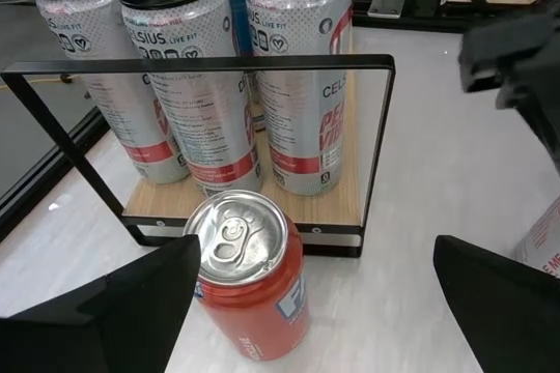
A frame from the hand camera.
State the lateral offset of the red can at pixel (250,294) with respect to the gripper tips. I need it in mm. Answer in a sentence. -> The left-right offset of the red can at pixel (250,294) with respect to the end effector is 26 millimeters left.
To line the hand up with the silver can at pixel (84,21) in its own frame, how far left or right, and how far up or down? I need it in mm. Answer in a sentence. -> The sideways and vertical offset from the gripper's axis to the silver can at pixel (84,21) is 121 millimeters left and 81 millimeters up.
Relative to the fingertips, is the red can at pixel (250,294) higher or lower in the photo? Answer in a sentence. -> In the photo, the red can at pixel (250,294) appears lower than the fingertips.
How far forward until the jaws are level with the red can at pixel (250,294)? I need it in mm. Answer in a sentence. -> The remaining forward travel before the fingers are even with the red can at pixel (250,294) is 31 millimeters.
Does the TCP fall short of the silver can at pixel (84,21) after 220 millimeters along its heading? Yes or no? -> no
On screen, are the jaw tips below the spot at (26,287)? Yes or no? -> No.
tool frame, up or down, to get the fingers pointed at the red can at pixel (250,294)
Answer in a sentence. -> In the gripper frame, pointing straight at the red can at pixel (250,294) requires the gripper to move down.
